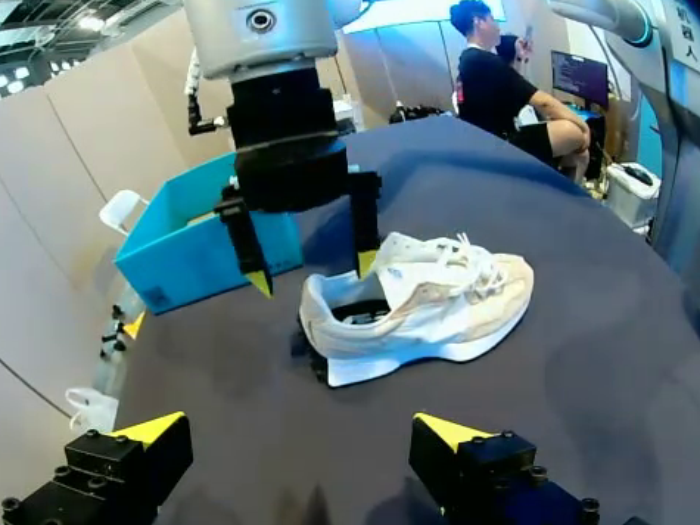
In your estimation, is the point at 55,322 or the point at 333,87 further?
the point at 333,87

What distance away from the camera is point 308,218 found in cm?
63.5

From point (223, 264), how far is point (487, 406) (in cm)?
42.5

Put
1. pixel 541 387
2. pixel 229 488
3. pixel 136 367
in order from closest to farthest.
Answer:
pixel 229 488, pixel 541 387, pixel 136 367

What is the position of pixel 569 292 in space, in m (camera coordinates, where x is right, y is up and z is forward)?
(0.316, -0.030, 0.363)

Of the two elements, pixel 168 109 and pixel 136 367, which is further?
pixel 168 109

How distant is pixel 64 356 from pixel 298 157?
5.988 ft

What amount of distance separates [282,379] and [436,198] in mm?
450

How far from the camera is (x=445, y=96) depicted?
202.9cm

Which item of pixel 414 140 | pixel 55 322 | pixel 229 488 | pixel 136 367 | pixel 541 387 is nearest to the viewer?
pixel 229 488

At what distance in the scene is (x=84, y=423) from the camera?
0.89 metres

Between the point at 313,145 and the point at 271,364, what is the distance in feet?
0.95

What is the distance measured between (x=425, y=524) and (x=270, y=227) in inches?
16.89

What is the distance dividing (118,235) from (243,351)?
2.40 m

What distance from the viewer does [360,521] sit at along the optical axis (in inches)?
8.32

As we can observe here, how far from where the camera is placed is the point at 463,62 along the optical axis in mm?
1213

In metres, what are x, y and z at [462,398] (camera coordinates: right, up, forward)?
(0.123, -0.138, 0.292)

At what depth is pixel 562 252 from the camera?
423mm

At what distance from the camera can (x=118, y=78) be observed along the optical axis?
1.69m

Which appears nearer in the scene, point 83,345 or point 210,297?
point 210,297

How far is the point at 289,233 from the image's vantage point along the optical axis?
47.8 cm

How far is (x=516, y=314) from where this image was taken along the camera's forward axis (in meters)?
0.32

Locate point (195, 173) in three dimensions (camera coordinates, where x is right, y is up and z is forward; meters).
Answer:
(-0.386, 0.241, 0.709)
